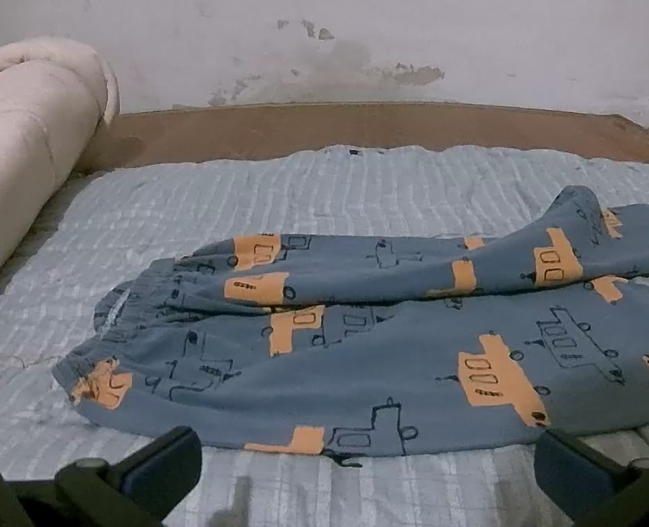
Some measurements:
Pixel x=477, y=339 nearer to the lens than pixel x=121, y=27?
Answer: Yes
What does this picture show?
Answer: A pair of elastic-waisted trousers with a vehicle print lies on a pale bedcover in front of two dark gripper fingers, with a rolled padded item to the left and a worn wall behind.
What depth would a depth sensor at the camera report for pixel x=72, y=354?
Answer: 321 millimetres
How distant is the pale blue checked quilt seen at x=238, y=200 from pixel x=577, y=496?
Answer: 554 millimetres
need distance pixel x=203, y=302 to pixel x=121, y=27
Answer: 1455 millimetres
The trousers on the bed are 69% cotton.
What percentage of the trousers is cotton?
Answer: The trousers are 69% cotton.
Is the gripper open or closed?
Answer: The gripper is open.
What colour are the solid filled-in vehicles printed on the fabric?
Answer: They are orange.
